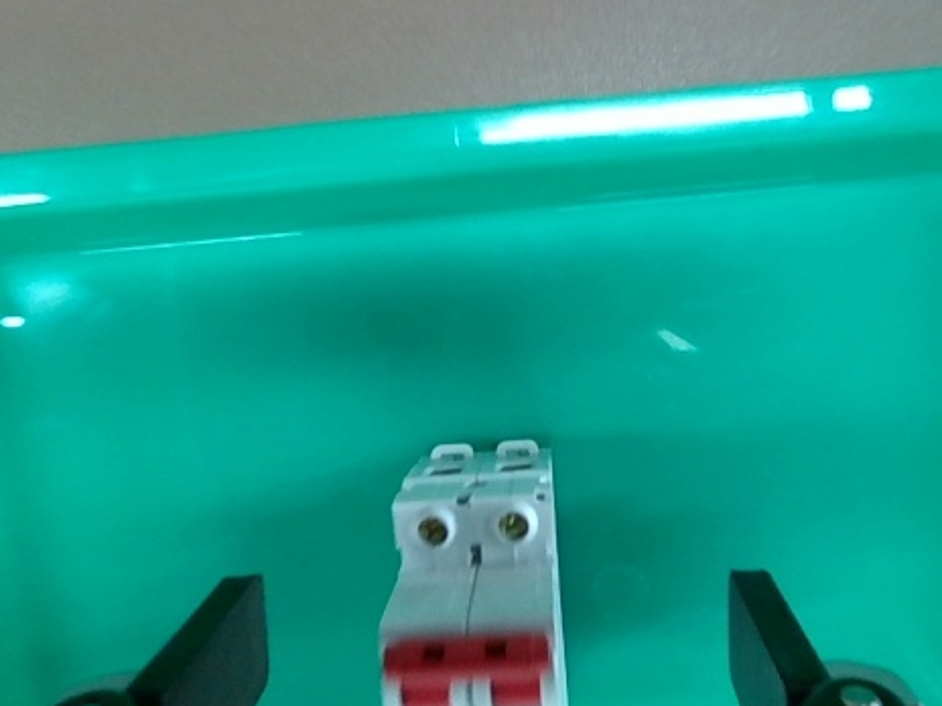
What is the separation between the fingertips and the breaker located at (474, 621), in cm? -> roughly 1.0 cm
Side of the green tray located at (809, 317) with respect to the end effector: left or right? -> That's right.
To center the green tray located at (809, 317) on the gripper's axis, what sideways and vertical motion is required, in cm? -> Move 8.0 cm to the right and 5.0 cm up.
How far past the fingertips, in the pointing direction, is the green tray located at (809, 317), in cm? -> Something like 5.1 cm.
